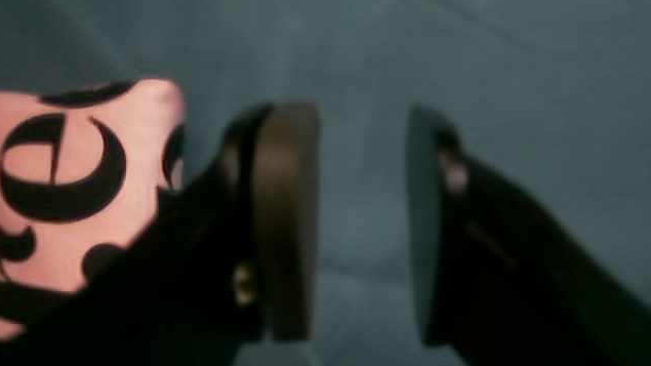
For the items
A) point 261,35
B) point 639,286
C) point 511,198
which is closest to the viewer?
point 511,198

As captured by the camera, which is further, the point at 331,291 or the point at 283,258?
the point at 331,291

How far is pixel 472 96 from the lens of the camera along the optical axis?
0.663 ft

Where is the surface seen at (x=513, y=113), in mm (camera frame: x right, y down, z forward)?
(66, -25, 194)

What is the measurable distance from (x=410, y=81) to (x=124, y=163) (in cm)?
11.1

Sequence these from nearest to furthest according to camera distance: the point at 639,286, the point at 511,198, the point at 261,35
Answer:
1. the point at 511,198
2. the point at 639,286
3. the point at 261,35

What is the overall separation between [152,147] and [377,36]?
0.321 feet

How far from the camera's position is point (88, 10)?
1.027 feet

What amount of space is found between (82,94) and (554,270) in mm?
197

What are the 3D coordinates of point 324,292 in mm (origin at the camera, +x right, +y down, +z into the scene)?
(0, 41, 211)

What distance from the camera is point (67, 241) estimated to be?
20.7 cm

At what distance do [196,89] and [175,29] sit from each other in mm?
38

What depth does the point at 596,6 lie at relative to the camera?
19.1cm

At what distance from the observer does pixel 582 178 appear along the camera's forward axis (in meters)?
0.179

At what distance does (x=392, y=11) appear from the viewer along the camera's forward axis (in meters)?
0.225

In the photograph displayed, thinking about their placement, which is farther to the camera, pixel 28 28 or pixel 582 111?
pixel 28 28

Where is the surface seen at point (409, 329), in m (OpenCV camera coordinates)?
(0.030, 0.051, 0.195)

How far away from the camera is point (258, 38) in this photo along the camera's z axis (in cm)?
25.5

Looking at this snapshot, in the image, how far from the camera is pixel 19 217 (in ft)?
0.699

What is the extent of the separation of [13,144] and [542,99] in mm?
195

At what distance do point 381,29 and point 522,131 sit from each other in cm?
7.3

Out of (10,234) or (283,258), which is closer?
(283,258)

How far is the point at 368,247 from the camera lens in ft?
0.685
